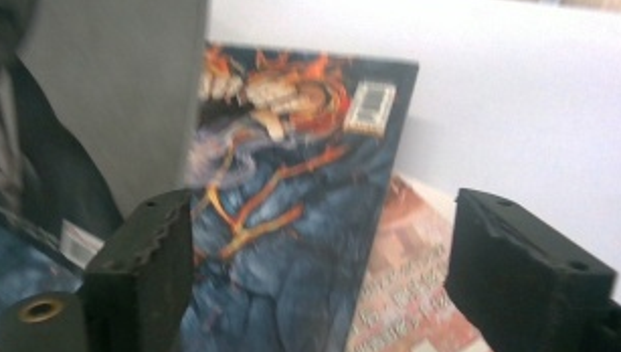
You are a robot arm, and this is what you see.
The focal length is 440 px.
> Give me the range from the camera to the dark flame-patterned cover seen at (282, 245).
17.2 centimetres
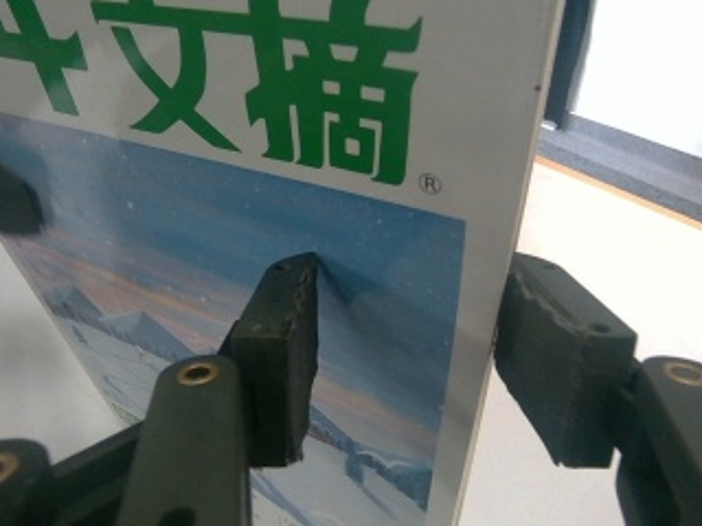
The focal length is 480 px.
> Give me the range from the camera to the cover seen at (233, 220).
10.4 centimetres
